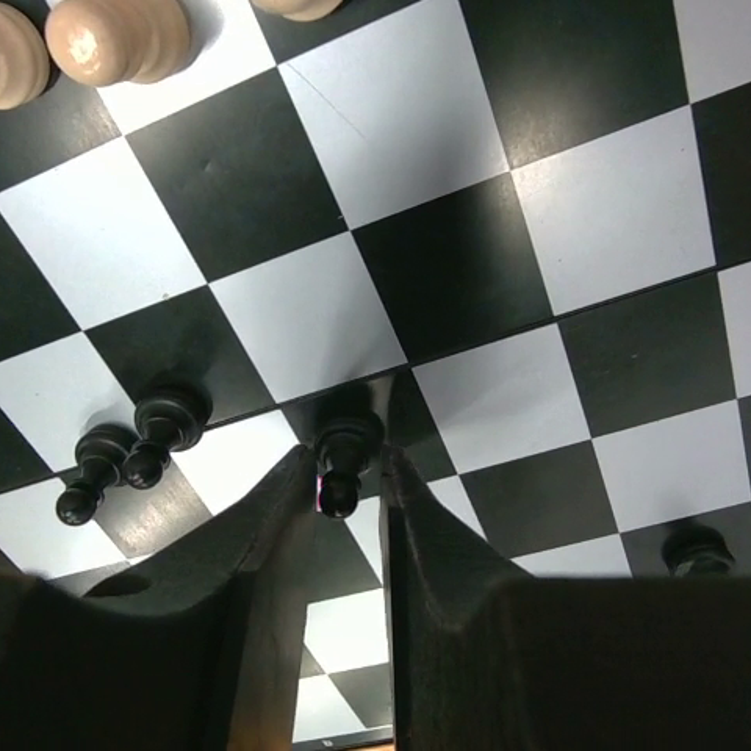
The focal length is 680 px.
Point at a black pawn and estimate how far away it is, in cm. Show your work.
Pixel: (105, 441)
Edge pixels: (75, 525), (112, 425)
Span in pixels = √((112 - 75)² + (525 - 425)²) = 107 px
Real span ≈ 2.5 cm
Depth = focal length × real span / span in pixels = 680 × 2.5 / 107 = 15.9 cm
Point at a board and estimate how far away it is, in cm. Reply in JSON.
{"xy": [640, 230], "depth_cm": 12.5}
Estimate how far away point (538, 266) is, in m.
0.130
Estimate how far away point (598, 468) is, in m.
0.156
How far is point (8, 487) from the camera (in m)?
0.172
